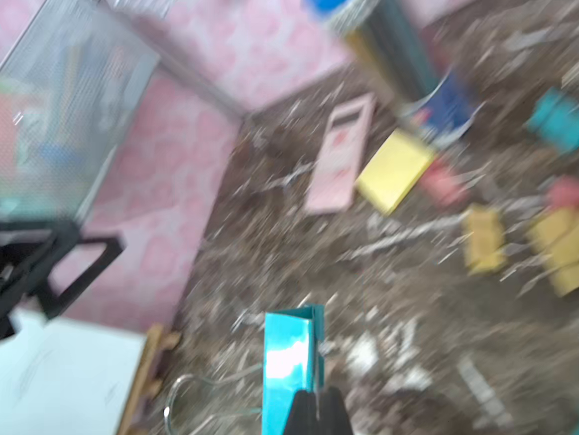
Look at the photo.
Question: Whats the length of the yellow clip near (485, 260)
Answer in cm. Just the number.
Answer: 5.9

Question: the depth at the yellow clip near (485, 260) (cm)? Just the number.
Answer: 29.1

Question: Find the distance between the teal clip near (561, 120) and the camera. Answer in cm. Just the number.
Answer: 28.4

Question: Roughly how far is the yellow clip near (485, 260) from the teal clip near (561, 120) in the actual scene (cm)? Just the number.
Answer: 12.7

